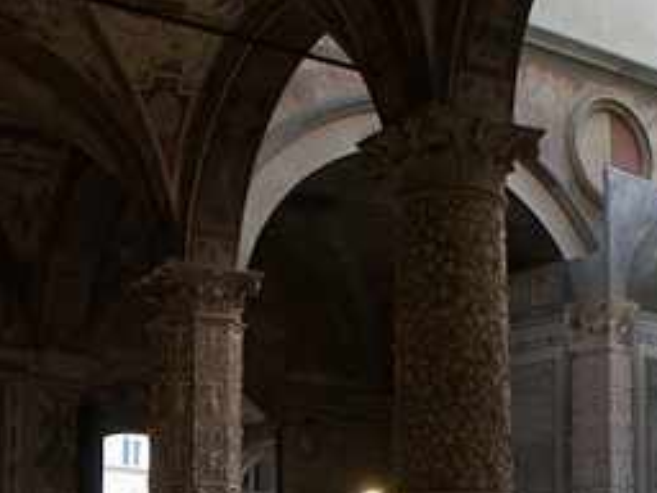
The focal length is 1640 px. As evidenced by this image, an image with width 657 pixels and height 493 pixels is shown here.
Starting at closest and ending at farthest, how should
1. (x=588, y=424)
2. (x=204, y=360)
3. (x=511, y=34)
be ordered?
(x=511, y=34) → (x=204, y=360) → (x=588, y=424)

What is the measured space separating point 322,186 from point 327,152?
3.12 meters

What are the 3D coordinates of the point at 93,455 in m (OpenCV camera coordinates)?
(-3.06, 2.74, 21.83)

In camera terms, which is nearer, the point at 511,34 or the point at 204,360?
the point at 511,34

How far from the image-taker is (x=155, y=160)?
1658cm

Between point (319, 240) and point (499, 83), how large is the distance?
11508mm

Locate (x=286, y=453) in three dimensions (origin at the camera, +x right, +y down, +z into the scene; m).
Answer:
(-0.59, 2.92, 23.29)

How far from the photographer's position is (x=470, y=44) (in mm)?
11971

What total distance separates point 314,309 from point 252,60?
844cm

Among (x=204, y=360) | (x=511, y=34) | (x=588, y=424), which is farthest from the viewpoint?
(x=588, y=424)

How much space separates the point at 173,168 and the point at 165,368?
78.8 inches

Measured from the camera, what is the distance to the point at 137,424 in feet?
77.4

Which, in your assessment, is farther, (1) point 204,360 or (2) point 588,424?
(2) point 588,424

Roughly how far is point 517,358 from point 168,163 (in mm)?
6353

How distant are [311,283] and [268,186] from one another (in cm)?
605

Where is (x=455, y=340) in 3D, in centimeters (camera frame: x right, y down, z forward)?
(88, 65, 1136)

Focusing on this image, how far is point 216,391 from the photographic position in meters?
16.0

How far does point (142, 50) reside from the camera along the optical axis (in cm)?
1622

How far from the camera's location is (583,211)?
66.6 feet

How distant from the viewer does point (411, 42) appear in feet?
39.4

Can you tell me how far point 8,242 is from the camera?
830 inches

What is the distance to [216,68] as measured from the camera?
1621 cm
